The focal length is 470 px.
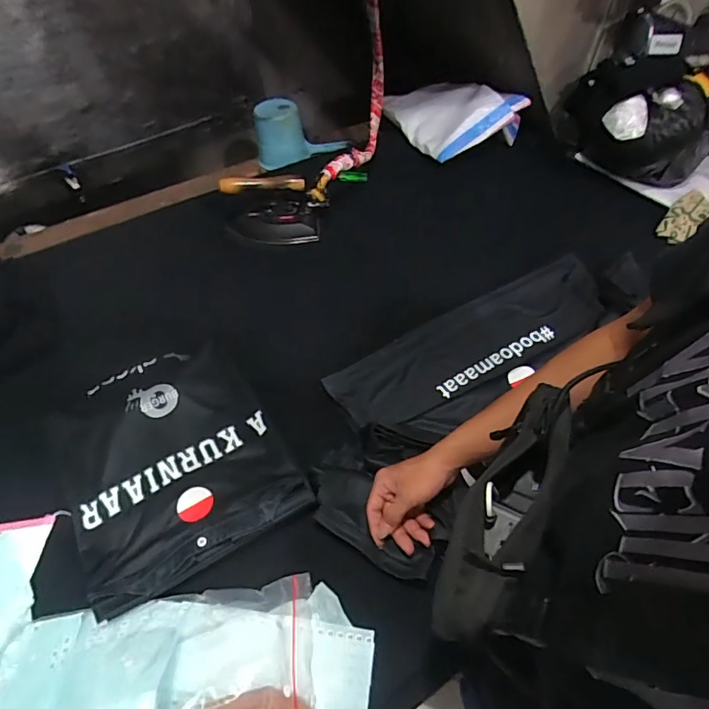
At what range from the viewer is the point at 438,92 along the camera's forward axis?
1.305 m

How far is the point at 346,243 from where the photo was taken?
1037 millimetres

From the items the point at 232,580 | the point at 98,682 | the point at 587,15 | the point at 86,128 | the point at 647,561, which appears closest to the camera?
the point at 647,561

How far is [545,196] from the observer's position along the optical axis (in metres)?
1.227

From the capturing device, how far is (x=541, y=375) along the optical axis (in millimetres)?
543

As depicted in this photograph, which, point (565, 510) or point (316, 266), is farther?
point (316, 266)

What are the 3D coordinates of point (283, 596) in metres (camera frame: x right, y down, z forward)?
(-0.086, 0.293, 0.564)

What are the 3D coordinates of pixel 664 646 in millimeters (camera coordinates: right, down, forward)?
(164, 154, 245)

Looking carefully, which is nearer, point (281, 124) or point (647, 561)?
point (647, 561)

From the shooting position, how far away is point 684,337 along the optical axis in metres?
0.285

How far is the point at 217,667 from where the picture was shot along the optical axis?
510mm

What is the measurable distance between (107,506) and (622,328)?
0.675 meters

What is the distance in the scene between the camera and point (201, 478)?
64.3 cm

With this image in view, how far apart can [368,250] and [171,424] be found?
0.597m

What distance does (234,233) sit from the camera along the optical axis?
3.127 feet

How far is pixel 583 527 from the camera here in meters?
0.313

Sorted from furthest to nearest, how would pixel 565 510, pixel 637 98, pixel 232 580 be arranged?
pixel 637 98 > pixel 232 580 > pixel 565 510

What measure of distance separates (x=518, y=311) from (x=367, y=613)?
1.869 ft

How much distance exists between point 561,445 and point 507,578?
0.387ft

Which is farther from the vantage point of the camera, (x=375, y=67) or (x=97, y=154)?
(x=97, y=154)

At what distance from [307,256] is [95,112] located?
71.4cm

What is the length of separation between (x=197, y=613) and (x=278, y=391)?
12.20 inches

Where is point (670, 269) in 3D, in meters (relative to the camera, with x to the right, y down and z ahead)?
(0.587, -0.159, 0.865)
